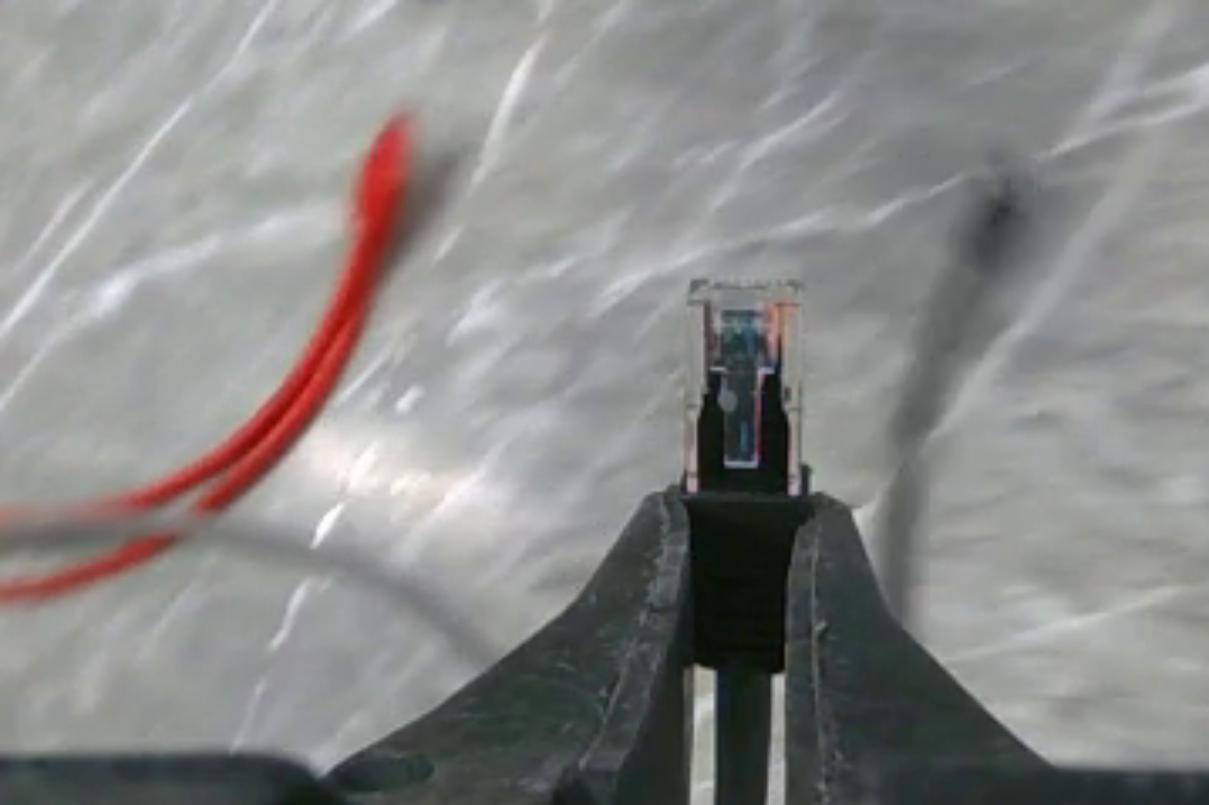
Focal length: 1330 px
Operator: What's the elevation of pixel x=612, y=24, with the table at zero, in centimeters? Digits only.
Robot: 0.0
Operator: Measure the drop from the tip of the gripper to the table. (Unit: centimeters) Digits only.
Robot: 24.5
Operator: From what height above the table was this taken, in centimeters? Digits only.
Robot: 39.0
